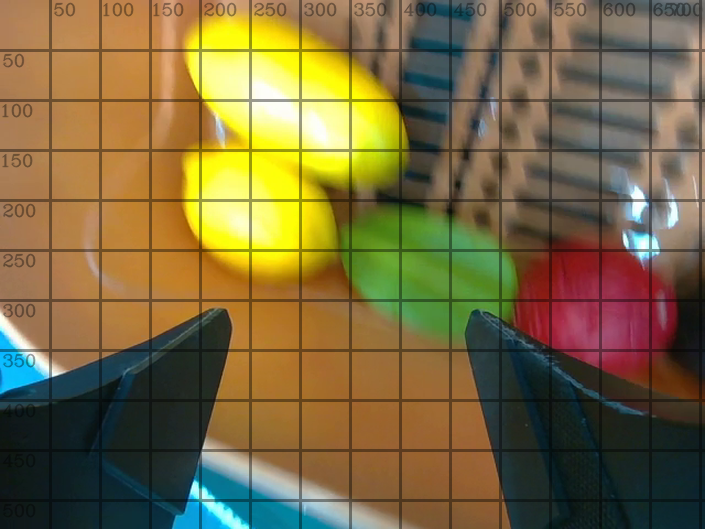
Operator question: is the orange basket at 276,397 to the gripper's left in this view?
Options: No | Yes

Yes

